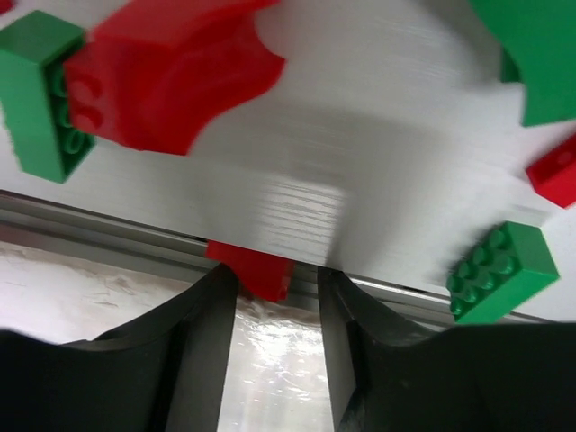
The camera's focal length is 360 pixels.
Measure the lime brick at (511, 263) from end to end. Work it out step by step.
True size ≈ 3.2 cm
Edges: (451, 305), (545, 240)
Apparent size = √((545 − 451)² + (305 − 240)²) = 114 px
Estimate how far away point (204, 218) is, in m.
0.111
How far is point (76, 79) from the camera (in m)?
0.068
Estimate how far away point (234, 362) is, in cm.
19.6
